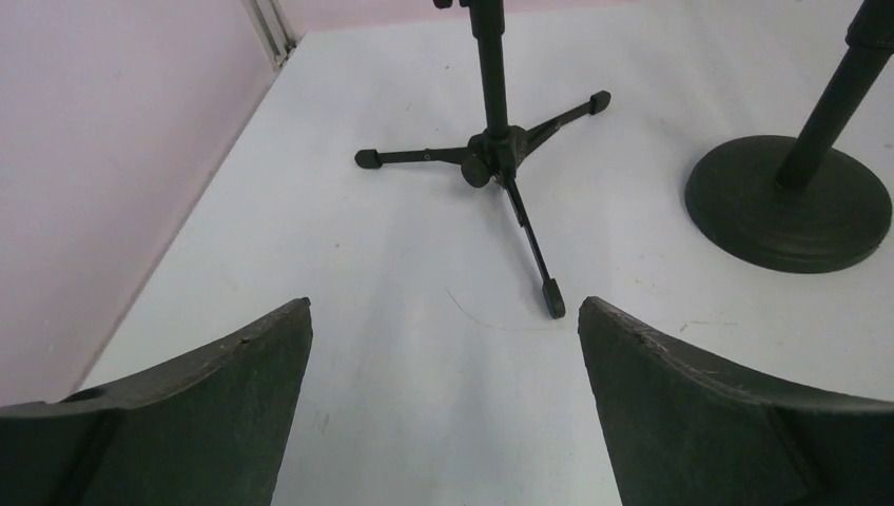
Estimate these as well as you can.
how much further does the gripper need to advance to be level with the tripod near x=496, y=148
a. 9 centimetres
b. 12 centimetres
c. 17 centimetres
c
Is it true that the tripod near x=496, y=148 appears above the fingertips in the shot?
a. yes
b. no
a
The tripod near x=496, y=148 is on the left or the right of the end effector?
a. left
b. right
b
